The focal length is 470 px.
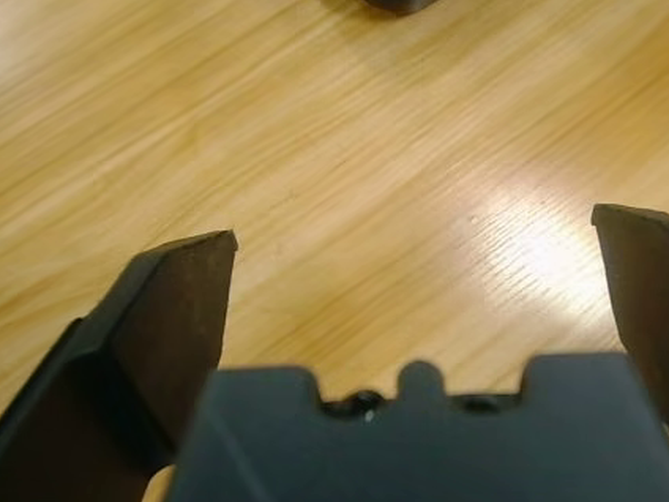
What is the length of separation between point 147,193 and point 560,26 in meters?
0.244

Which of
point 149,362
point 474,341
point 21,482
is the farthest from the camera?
point 474,341

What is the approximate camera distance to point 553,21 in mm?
259

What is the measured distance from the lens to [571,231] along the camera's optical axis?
24.7 centimetres

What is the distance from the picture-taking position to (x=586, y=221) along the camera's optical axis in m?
0.247

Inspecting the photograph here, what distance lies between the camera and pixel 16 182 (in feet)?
0.830

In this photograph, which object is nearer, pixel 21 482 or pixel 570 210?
pixel 21 482

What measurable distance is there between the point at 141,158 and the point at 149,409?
19.3 cm

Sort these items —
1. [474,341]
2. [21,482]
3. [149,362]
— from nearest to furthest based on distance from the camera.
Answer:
[21,482] → [149,362] → [474,341]

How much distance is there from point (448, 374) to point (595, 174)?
0.141 meters

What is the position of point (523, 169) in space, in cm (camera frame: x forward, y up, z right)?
(25.1, 4.6, 10.5)

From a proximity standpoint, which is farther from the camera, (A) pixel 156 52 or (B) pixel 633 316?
(A) pixel 156 52

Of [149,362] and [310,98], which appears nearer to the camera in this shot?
[149,362]

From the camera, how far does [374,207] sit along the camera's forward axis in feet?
0.819

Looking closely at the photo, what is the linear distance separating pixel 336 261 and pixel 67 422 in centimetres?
17.7

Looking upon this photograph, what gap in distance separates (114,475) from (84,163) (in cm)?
20.6

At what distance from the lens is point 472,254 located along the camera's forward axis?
0.809 ft

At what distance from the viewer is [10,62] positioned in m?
0.259

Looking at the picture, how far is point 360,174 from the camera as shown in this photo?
252mm

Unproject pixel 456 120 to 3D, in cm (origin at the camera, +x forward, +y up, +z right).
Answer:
(25.4, 7.2, 6.7)

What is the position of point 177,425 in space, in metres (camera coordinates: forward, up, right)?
(0.094, -0.033, -0.030)

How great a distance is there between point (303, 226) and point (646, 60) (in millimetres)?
222

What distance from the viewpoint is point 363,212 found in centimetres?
25.0
